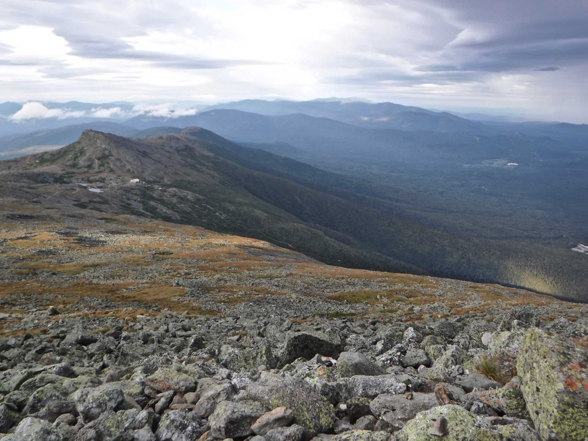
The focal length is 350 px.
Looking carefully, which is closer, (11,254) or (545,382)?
(545,382)

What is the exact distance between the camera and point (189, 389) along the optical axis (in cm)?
1425

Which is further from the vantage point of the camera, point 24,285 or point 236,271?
point 236,271

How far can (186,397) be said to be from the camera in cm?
1355

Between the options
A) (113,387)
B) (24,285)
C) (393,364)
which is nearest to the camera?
(113,387)

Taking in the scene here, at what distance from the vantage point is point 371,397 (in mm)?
13109

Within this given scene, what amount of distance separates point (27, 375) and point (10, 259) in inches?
2570

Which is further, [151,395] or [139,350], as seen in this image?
[139,350]

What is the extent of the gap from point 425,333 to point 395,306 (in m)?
31.4

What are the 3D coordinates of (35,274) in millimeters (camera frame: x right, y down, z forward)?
(-43601, 9175, 58781)

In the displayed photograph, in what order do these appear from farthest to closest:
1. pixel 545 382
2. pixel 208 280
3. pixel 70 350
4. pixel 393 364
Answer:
pixel 208 280, pixel 70 350, pixel 393 364, pixel 545 382

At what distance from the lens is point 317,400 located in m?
12.2

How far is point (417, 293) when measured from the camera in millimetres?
69062

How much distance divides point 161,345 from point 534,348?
22.9 meters

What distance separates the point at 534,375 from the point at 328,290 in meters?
56.3

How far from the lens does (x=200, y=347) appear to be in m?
25.5

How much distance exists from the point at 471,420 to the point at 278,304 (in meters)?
44.9

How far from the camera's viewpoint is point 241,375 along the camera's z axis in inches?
611

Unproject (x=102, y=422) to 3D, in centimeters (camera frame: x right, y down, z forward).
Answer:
(-626, 660, 1138)

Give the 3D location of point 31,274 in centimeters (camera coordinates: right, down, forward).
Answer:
(-4404, 912, 5841)

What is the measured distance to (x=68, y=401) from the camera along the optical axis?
13.2 meters

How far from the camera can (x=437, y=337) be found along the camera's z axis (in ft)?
83.1

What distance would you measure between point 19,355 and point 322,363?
19.4m
